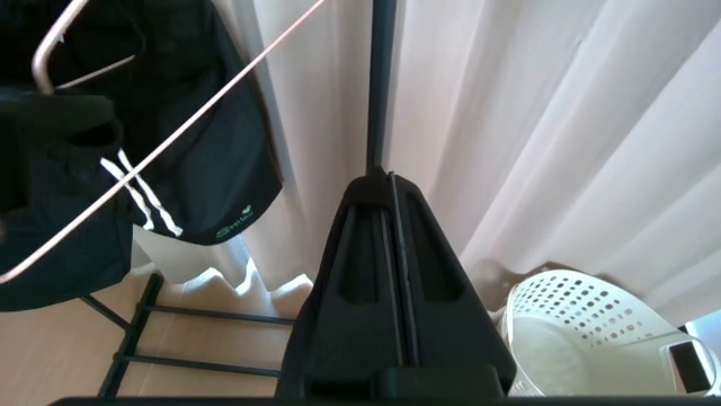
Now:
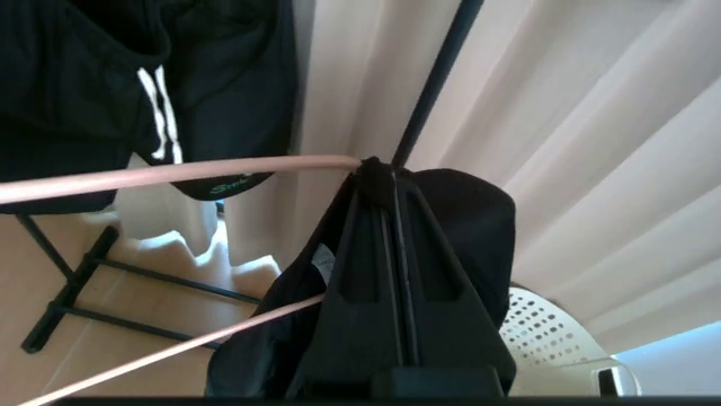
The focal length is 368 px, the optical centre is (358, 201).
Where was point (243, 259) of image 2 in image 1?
[278, 283]
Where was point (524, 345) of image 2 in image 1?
[581, 326]
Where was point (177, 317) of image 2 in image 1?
[229, 350]
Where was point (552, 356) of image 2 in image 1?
[614, 335]
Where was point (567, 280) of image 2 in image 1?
[611, 253]
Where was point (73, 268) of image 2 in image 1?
[129, 320]
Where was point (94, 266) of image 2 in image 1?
[146, 314]
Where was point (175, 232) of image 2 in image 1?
[212, 269]
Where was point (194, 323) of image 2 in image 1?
[246, 353]
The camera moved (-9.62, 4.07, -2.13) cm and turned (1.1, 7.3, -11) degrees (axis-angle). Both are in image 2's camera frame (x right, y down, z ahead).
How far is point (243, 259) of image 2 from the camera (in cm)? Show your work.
Same point in image 1: (278, 283)
Lens distortion: small
With the camera's turn undone = (278, 283) rotated by (-1.1, -7.3, 11) degrees = (211, 272)
Shift in x = 211 - 243 = -32 px
Pixels from centre = 211 - 358 = -147 px
Depth = (focal length × move right - pixels from centre × move ahead) / shift = (368 × (-9.62) - (-147) × (-2.13)) / (-32) = (-3540.16 - 313.11) / (-32) = -3853.27 / (-32) = 120.4 cm
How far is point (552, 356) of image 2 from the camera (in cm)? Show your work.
Same point in image 1: (614, 335)
Lens distortion: small
With the camera's turn undone = (614, 335) rotated by (-1.1, -7.3, 11) degrees = (524, 373)
Shift in x = 524 - 552 = -28 px
Pixels from centre = 524 - 358 = 166 px
Depth = (focal length × move right - pixels from centre × move ahead) / shift = (368 × (-9.62) - 166 × (-2.13)) / (-28) = (-3540.16 - (-353.58)) / (-28) = -3186.58 / (-28) = 113.8 cm
